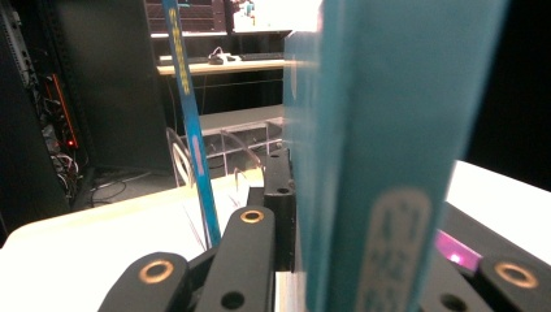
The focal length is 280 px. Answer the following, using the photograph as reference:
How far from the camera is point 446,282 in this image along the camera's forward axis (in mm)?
57

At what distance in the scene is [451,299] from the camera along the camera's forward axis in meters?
0.054

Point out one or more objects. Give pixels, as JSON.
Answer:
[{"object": "picture book", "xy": [364, 161]}]
